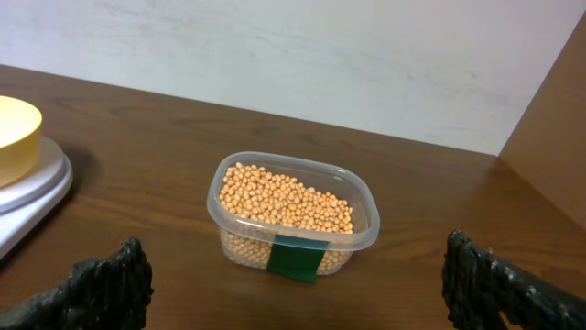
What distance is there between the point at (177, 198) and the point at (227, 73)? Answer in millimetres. roughly 310 millimetres
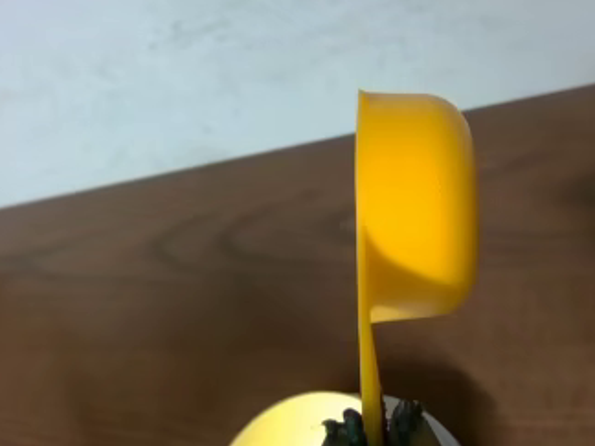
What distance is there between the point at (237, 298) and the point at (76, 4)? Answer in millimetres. roughly 270 millimetres
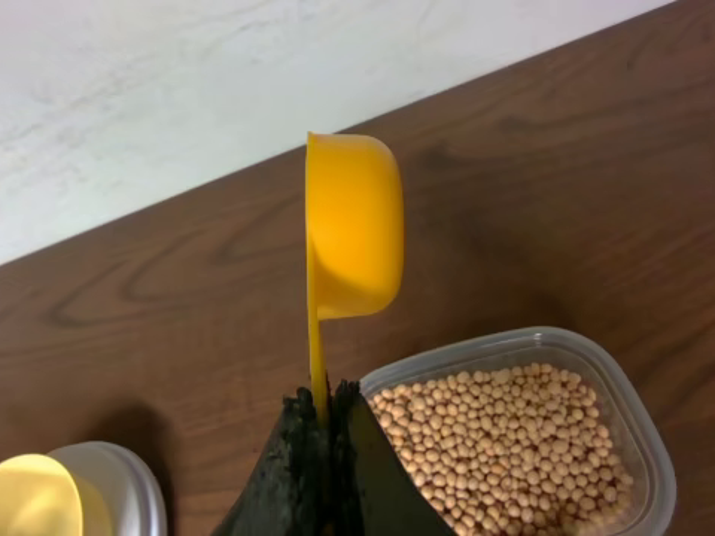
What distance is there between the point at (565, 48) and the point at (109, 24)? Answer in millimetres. roughly 425 millimetres
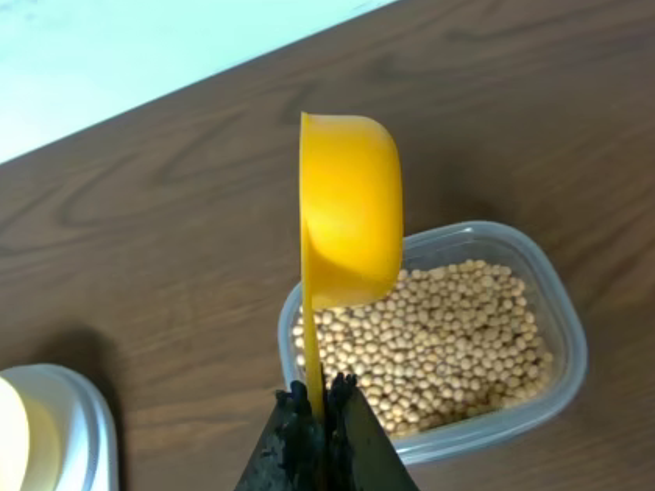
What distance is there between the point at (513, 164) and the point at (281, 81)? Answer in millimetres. roughly 235 millimetres
